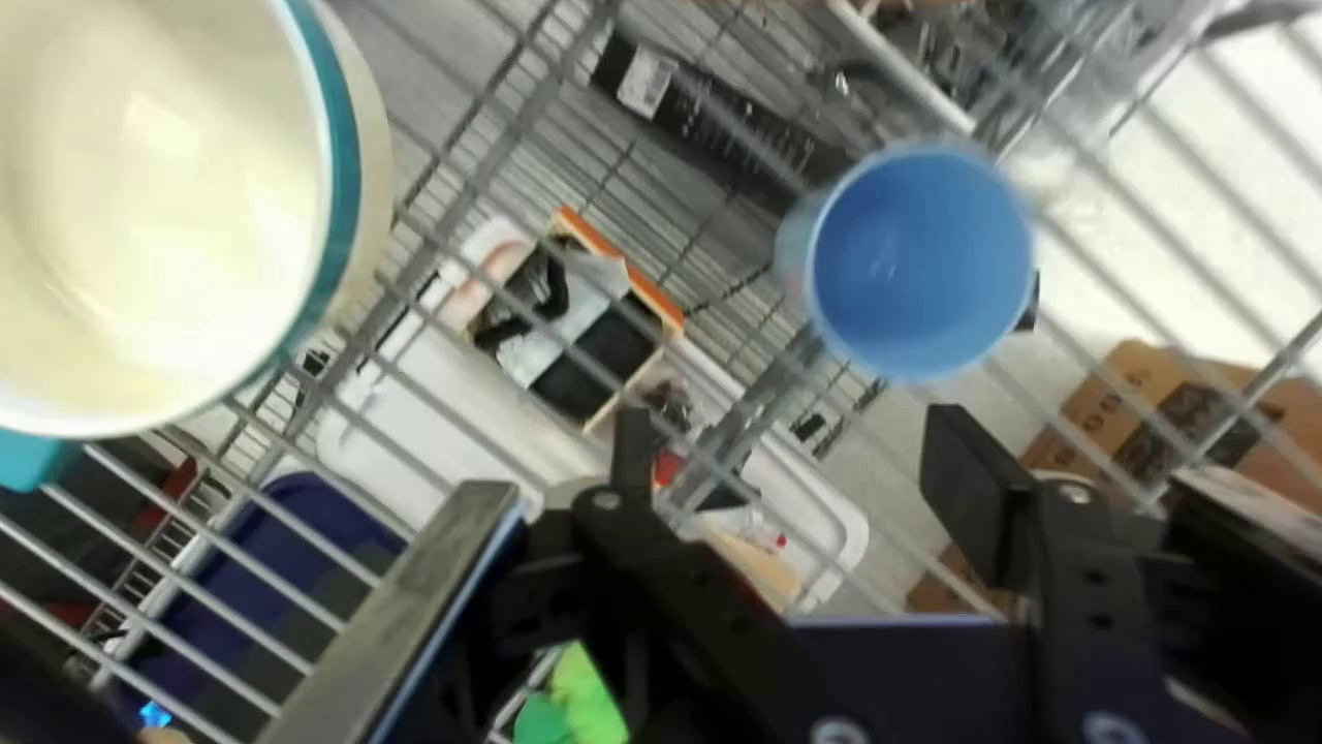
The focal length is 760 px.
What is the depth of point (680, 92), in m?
0.660
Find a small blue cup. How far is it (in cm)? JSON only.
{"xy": [923, 269], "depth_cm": 18.7}
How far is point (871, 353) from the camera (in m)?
0.183
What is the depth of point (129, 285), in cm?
19.4
